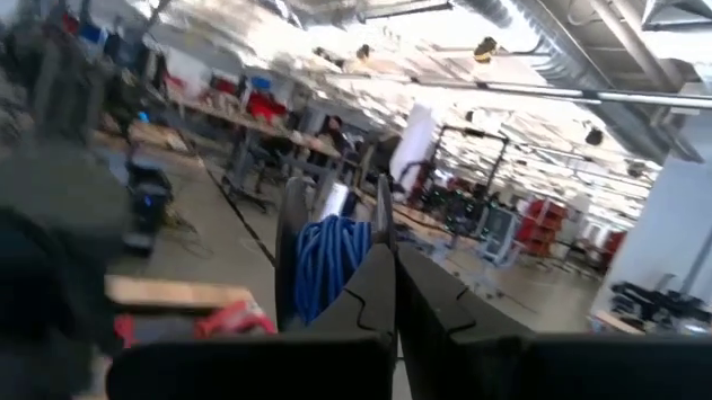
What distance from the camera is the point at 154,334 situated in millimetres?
557

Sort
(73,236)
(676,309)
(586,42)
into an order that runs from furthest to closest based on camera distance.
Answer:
(586,42) → (676,309) → (73,236)

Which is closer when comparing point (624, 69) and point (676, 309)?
point (676, 309)

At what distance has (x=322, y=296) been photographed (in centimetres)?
11.7

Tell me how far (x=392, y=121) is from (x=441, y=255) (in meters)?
2.575

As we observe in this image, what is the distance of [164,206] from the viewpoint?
97.26 inches

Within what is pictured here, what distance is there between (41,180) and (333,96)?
18.182 ft

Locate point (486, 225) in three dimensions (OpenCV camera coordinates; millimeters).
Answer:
(1389, 274, 3853)

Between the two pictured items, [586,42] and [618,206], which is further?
[618,206]

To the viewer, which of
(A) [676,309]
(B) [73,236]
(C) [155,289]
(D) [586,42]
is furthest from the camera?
(D) [586,42]

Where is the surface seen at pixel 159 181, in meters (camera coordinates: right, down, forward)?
(-1.288, -0.119, 2.367)

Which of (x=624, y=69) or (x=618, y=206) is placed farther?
(x=618, y=206)

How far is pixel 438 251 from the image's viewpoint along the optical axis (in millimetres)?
3392

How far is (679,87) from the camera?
347.0 centimetres

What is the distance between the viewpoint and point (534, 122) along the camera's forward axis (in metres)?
5.198

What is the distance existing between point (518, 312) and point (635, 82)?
276.2cm

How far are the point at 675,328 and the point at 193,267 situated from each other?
130.93 inches

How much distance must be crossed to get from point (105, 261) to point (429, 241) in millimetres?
3256

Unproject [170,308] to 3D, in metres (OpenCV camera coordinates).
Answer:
(-0.349, 0.204, 0.683)

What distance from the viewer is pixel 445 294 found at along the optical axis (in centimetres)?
7.0

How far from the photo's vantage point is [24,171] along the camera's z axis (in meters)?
0.173

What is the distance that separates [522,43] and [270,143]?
312.0 cm

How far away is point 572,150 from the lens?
5.143m
